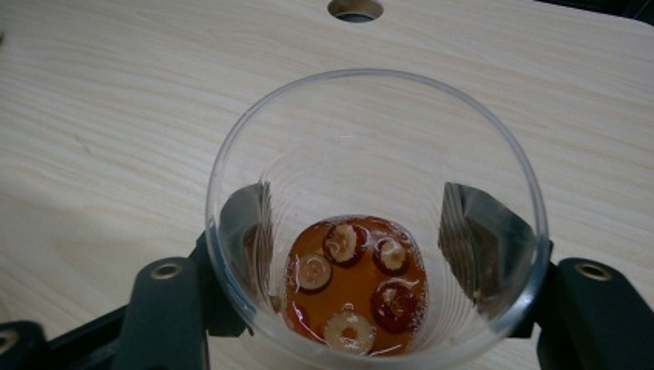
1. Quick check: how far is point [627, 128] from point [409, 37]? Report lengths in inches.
Roughly 6.4 inches.
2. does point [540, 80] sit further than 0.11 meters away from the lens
Yes.
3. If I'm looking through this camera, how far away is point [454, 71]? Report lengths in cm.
Roughly 24.7 centimeters.
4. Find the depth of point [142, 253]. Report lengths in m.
Roughly 0.160 meters.
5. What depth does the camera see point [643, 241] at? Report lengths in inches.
Roughly 6.6 inches.
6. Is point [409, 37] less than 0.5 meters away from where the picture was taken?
Yes.
